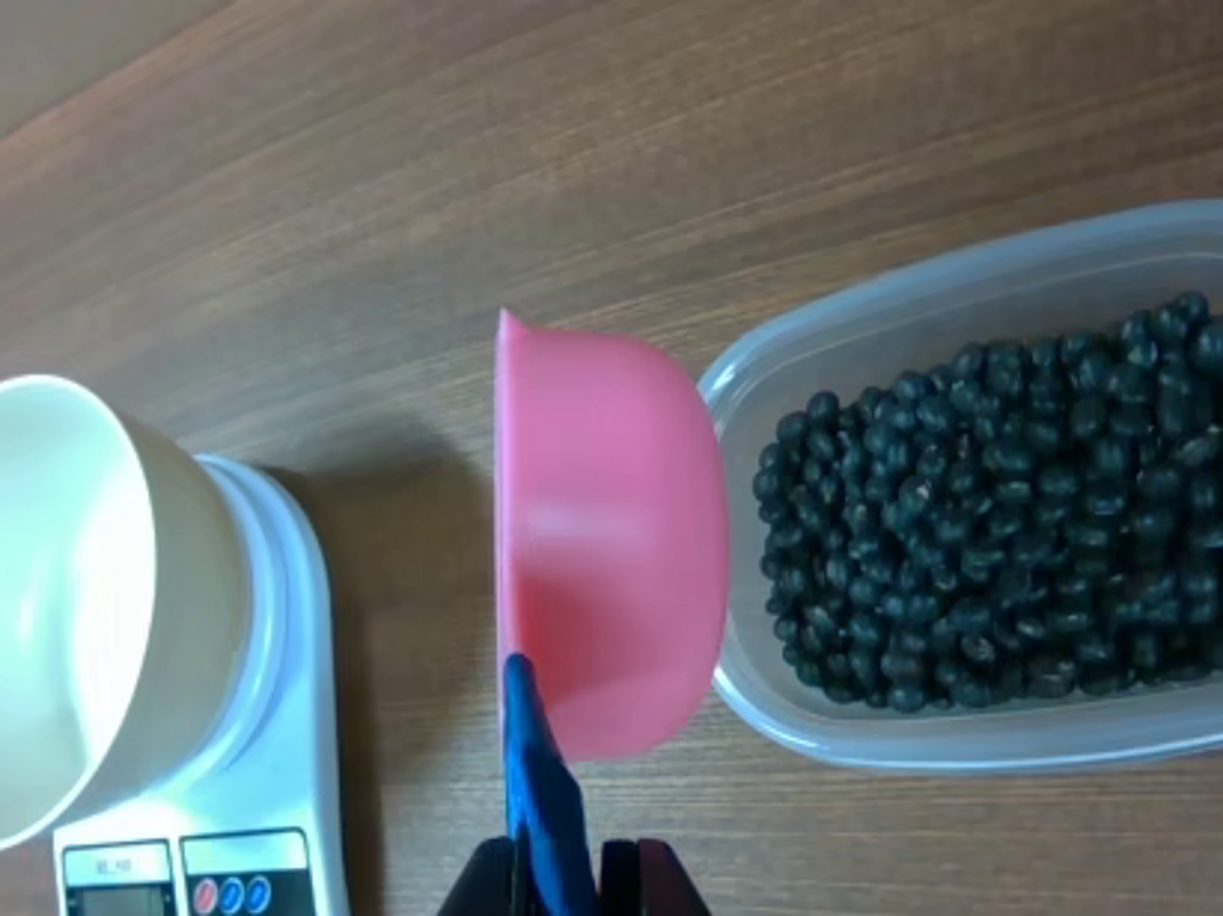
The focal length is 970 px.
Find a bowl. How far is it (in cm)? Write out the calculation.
Pixel: (1051, 281)
Opposite edges: (1019, 236), (1123, 758)
Apparent span = √((1123 - 1019)² + (758 - 236)²) = 532 px
Physical span ≈ 12.2 cm
Depth = focal length · physical span / apparent span = 970 · 12.2 / 532 = 22.2 cm
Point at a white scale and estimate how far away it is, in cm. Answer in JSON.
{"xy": [197, 872], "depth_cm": 38.1}
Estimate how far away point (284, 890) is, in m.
0.362
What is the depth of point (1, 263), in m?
0.556
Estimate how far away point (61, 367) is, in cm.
51.3
